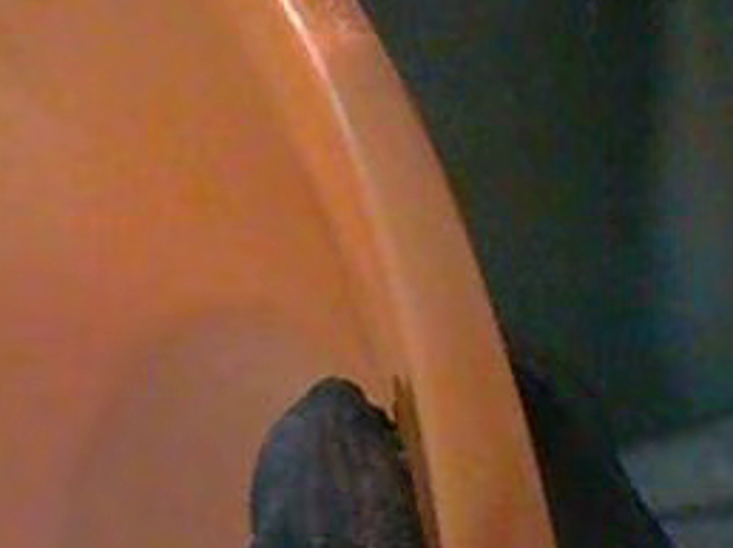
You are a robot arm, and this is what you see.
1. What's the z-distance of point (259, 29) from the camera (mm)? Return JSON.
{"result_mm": 86}
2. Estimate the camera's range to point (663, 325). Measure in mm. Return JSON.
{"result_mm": 438}
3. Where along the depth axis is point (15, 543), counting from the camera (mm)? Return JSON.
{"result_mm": 190}
